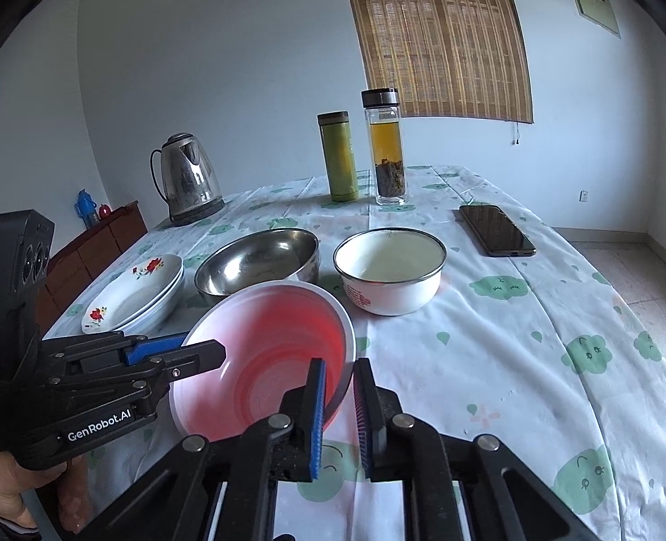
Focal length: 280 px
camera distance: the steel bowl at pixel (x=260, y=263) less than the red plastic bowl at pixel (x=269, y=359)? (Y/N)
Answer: N
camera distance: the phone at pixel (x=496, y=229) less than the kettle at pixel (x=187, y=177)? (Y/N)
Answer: Y
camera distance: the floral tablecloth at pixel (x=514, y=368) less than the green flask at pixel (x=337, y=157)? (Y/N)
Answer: Y
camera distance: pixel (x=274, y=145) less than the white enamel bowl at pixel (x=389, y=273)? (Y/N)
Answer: N
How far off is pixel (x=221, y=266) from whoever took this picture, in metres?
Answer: 0.299 m
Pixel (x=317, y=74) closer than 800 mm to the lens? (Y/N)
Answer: N
